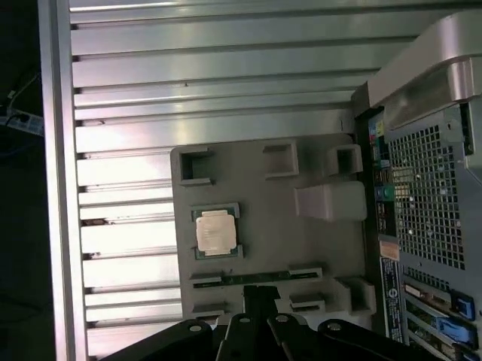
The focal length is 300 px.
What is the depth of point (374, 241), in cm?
33.6
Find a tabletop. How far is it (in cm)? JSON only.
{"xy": [226, 75], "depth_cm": 35.2}
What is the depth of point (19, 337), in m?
1.10
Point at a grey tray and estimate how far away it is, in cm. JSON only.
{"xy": [301, 249], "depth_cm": 34.2}
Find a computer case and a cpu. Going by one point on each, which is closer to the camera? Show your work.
Computer case: at (429, 188), depth ≈ 24.3 cm
Cpu: at (218, 232), depth ≈ 32.6 cm
Comparison: 24.3 < 32.6
Closer: computer case
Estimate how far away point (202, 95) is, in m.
0.35
